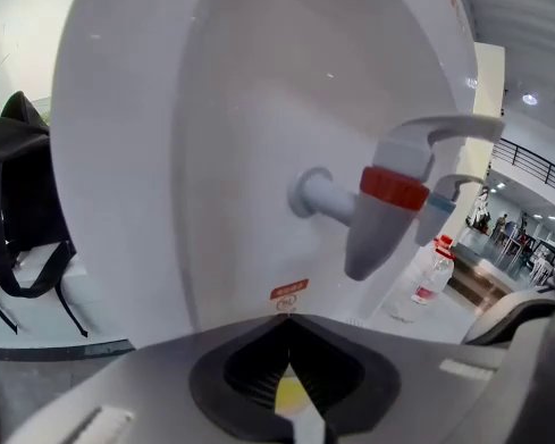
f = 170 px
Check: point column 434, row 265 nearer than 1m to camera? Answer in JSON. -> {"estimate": true}
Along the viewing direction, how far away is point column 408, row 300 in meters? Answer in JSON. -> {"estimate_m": 0.69}
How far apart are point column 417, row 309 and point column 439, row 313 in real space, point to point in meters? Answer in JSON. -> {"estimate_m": 0.34}
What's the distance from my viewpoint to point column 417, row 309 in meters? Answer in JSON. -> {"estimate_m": 0.67}
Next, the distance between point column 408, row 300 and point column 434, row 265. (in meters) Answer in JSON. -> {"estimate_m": 0.23}
